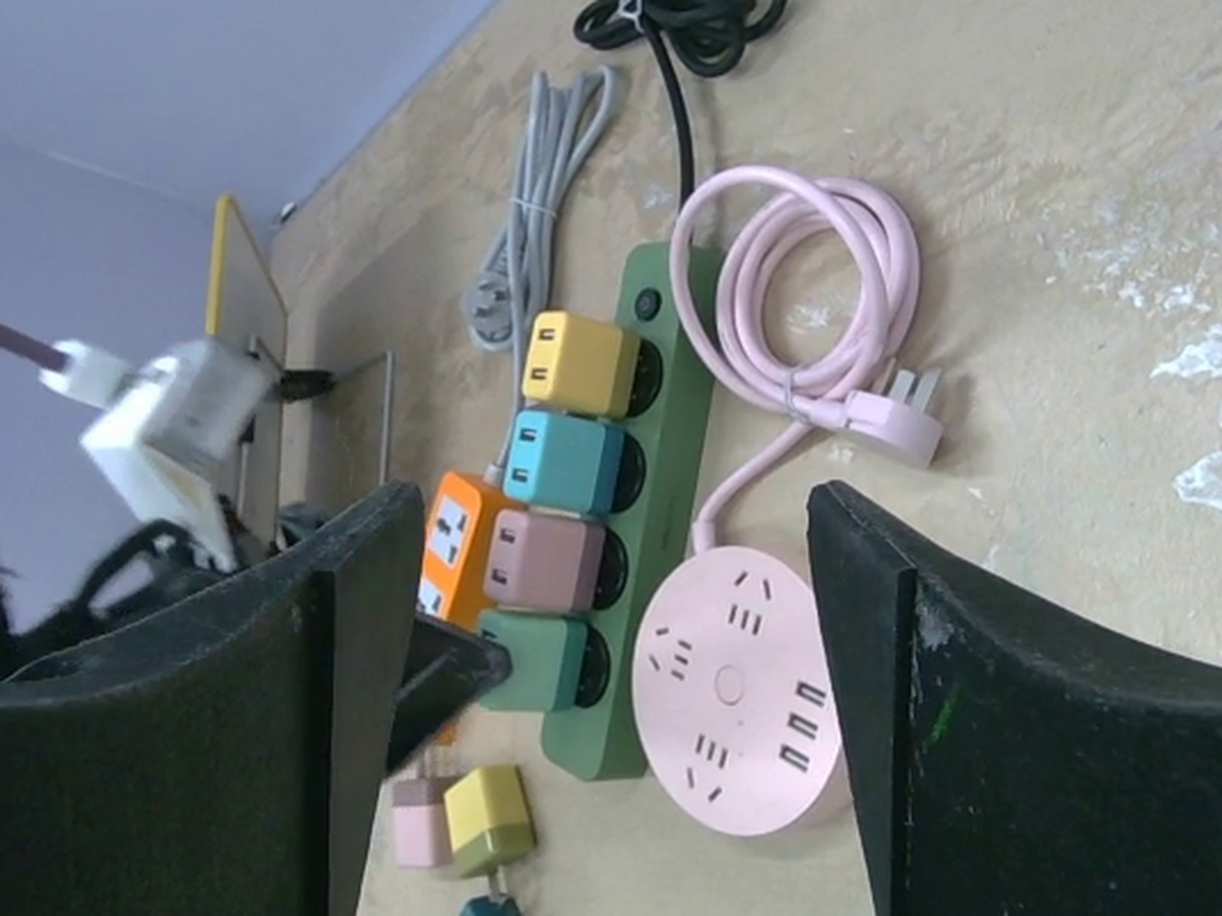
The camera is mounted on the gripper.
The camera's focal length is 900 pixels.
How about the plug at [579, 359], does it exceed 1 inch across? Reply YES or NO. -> YES.
